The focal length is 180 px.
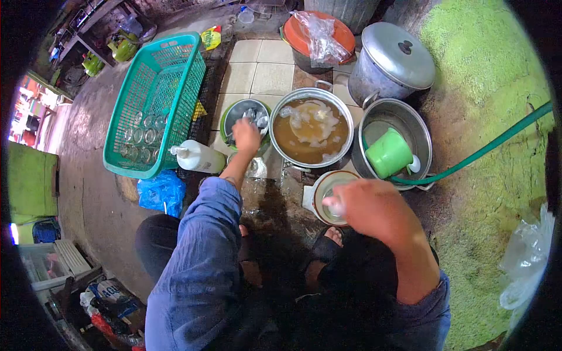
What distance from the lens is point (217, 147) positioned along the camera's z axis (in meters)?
0.797

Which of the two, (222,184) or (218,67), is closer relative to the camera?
(222,184)

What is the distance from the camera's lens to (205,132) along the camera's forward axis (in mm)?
756

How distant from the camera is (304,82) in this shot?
2.647ft

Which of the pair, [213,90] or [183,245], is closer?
[183,245]

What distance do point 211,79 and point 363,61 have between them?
67.5 cm

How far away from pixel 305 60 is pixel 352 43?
240 mm

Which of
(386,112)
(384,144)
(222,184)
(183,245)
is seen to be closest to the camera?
(183,245)

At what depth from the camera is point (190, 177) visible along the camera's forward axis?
75.6 cm

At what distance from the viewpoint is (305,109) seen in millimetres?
643

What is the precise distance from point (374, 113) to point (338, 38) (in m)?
0.366

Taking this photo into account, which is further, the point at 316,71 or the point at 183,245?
the point at 316,71

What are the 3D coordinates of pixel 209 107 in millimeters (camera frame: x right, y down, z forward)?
(-355, -305, 764)

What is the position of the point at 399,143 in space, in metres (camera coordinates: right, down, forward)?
(0.339, -0.082, 0.451)

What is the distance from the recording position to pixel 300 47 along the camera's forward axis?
1.940 feet

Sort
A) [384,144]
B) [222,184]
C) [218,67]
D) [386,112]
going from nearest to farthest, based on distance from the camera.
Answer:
[222,184] → [384,144] → [386,112] → [218,67]

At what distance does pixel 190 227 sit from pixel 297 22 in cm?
80.6

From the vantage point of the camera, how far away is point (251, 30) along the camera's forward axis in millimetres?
786

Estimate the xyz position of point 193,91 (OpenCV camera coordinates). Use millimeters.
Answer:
(-382, -335, 632)

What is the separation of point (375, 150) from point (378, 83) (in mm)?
276

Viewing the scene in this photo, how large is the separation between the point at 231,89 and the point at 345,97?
56.7 centimetres

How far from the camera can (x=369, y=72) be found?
0.552 metres

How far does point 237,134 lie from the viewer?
544 mm
